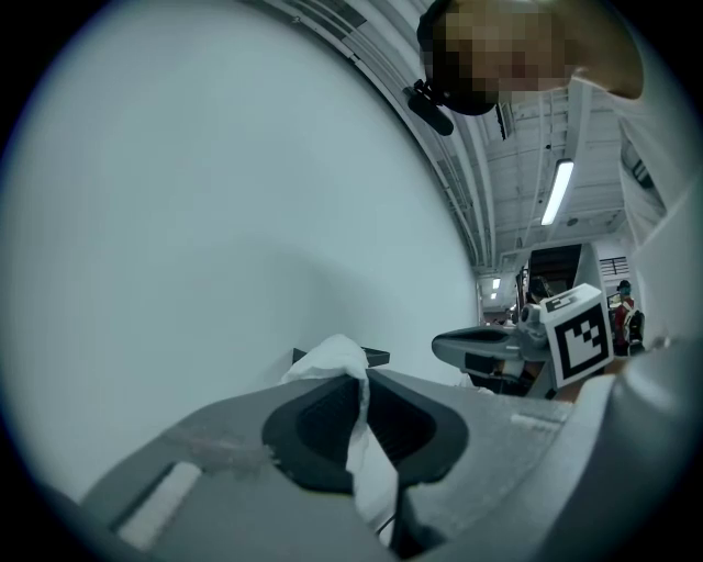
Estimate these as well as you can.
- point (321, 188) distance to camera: 34.8 cm
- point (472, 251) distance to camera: 282.8 cm
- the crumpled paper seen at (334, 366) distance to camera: 9.5 cm
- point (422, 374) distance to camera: 67.7 cm
